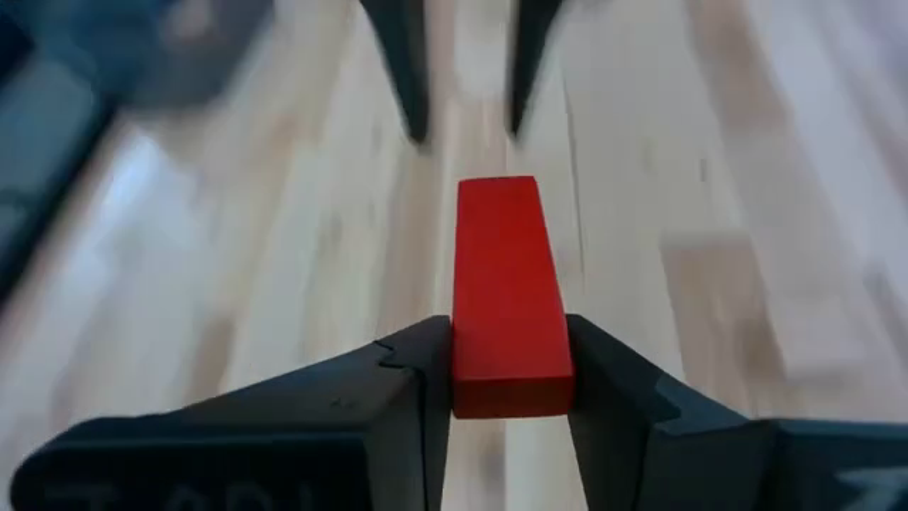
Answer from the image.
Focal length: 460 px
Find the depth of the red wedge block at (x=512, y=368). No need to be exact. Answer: Around 9 cm.
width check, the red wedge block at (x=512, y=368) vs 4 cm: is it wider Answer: nope
